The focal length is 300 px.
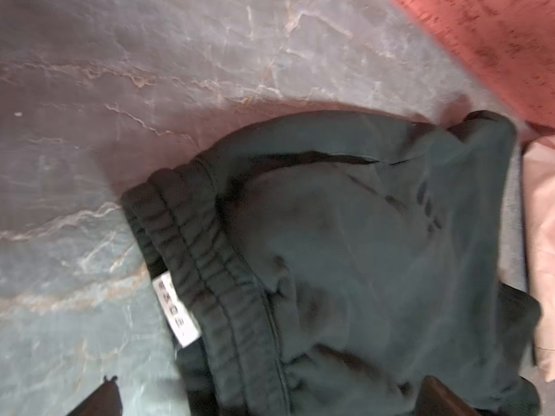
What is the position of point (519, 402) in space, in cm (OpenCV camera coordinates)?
(30.1, 22.8, 37.1)

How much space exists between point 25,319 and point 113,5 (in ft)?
0.531

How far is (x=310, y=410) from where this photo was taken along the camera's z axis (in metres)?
0.187

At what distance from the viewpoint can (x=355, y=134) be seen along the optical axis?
245 millimetres

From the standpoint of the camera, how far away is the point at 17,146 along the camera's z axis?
0.141 m

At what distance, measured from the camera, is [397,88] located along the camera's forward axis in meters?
0.320

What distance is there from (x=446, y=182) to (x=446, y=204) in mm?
21

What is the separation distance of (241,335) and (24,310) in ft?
0.339

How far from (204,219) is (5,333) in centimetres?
10.2

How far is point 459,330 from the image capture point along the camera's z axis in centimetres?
31.1

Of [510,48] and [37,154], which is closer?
[37,154]

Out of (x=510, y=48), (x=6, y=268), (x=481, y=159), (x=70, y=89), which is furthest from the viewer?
(x=510, y=48)

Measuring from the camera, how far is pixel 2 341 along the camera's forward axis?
0.130m

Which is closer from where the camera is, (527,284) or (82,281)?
(82,281)

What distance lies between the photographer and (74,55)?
15.9 centimetres

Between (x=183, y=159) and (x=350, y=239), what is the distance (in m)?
0.125

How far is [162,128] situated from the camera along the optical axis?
0.181 m

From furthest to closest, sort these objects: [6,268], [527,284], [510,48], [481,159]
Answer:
[527,284], [510,48], [481,159], [6,268]

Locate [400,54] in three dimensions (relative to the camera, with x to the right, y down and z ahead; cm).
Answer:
(12.9, -15.0, 32.8)

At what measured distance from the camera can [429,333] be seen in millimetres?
275

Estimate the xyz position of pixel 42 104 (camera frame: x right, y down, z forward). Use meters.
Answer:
(-0.117, -0.048, 0.149)

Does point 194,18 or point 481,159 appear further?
point 481,159

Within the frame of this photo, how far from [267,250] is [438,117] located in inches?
11.63
